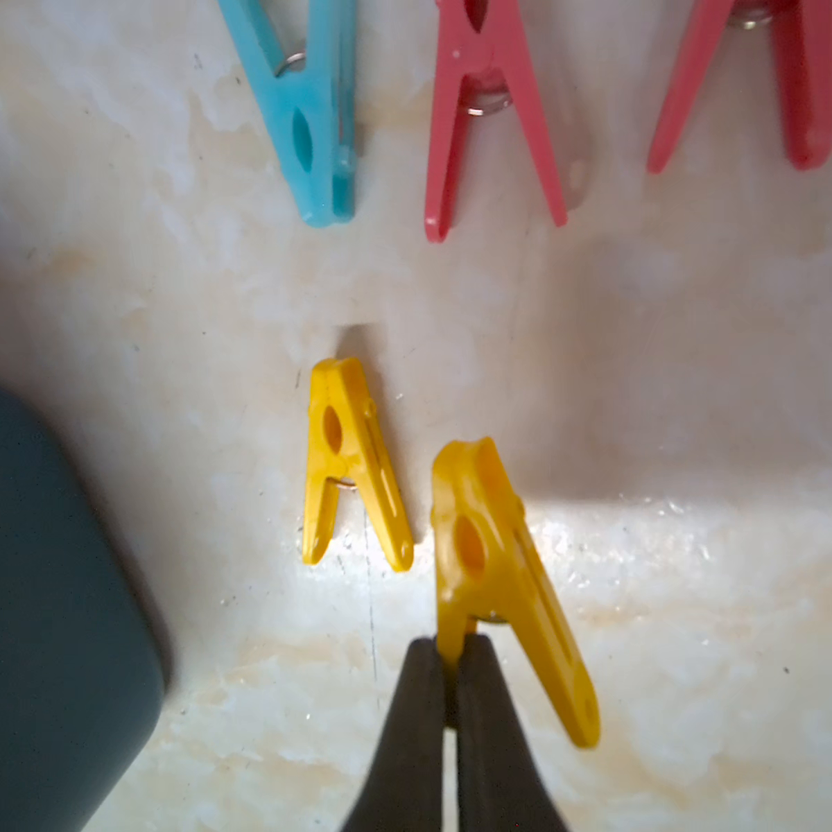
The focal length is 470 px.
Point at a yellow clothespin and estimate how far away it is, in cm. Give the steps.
Pixel: (496, 568)
Endpoints: (438, 628), (551, 583)
Size in pixels = √((551 − 438)² + (628 − 583)²) = 122 px
Physical size ≈ 2.2 cm
Distance = focal length × physical size / size in pixels = 470 × 2.2 / 122 = 8.5 cm
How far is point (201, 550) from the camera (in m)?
0.15
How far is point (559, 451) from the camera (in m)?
0.12
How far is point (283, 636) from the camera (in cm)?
15.6
